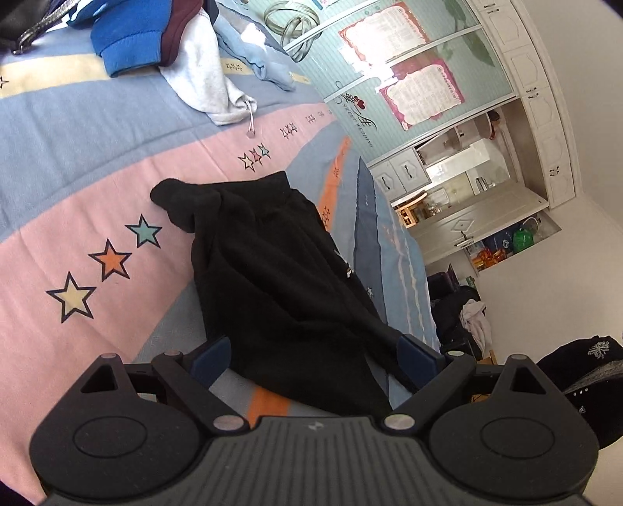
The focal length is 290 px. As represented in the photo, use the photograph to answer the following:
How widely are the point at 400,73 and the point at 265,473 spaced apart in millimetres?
2607

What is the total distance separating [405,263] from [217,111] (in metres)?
1.029

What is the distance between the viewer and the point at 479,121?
2.286 metres

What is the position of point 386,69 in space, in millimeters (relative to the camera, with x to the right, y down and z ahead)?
(595, -1643, 1930)

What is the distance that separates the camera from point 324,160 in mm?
820

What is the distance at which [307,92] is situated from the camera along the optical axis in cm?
116.1

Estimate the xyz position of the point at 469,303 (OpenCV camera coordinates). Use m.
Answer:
(1.140, 0.258, 1.924)

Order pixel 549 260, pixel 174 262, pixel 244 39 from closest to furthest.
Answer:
pixel 174 262, pixel 244 39, pixel 549 260

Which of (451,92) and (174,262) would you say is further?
(451,92)

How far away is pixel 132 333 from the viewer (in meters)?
0.171

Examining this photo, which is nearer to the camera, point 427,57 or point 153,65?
point 153,65

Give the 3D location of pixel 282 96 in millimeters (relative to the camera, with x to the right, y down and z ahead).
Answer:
(-96, -522, 768)

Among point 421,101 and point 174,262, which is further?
point 421,101

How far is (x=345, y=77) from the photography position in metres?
2.026

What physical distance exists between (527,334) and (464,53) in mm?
2342

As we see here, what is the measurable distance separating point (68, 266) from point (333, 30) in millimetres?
2557

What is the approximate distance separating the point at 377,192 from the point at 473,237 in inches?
67.86

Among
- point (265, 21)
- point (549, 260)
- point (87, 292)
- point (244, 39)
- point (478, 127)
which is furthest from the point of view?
point (478, 127)

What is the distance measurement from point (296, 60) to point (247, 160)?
2.215m

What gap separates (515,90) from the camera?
175.5cm

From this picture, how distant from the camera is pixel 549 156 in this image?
2.030 metres

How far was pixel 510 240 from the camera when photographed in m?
2.513

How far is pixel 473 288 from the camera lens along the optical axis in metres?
2.261
